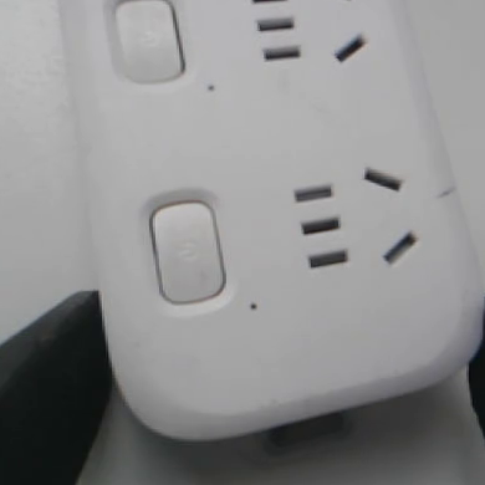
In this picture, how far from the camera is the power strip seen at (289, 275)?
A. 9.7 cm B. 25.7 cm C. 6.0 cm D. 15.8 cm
A.
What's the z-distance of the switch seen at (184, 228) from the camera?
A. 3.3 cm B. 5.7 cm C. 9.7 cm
C.
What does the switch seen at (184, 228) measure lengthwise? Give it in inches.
0.6 in
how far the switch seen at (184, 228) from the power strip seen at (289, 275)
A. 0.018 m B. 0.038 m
A.
